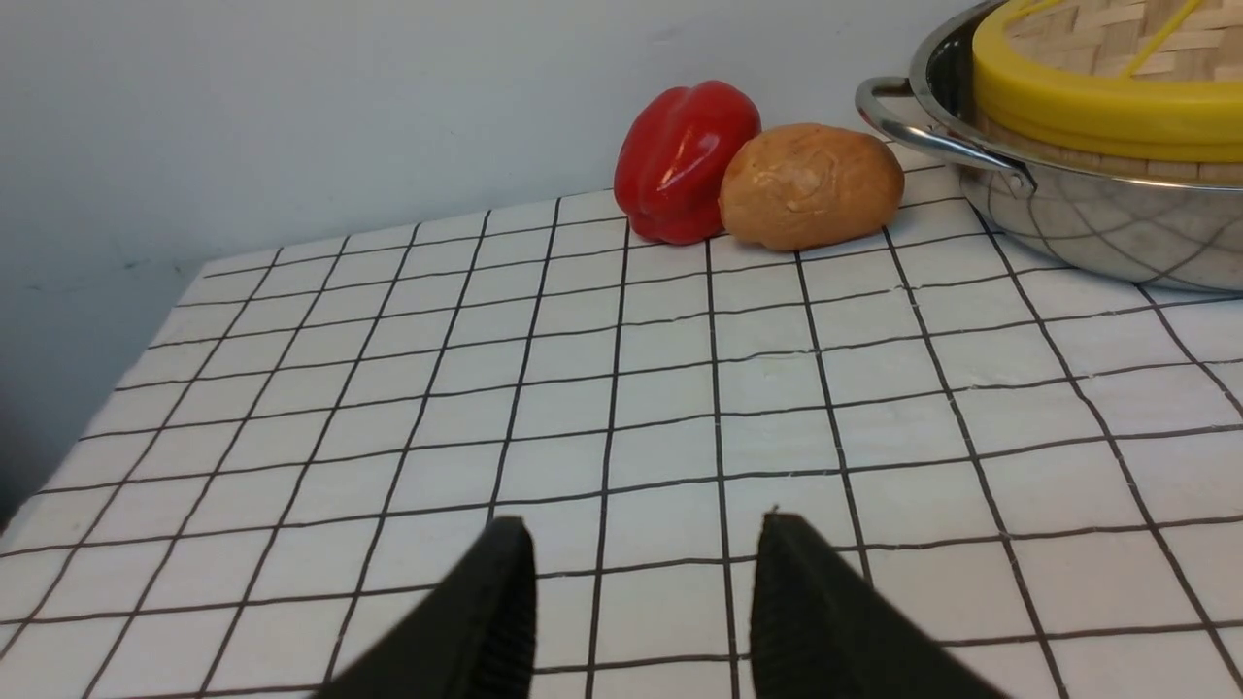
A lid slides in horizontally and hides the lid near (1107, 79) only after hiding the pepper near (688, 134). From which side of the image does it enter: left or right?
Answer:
left
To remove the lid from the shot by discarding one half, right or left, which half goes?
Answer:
right
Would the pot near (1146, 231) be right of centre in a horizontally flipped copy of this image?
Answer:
no
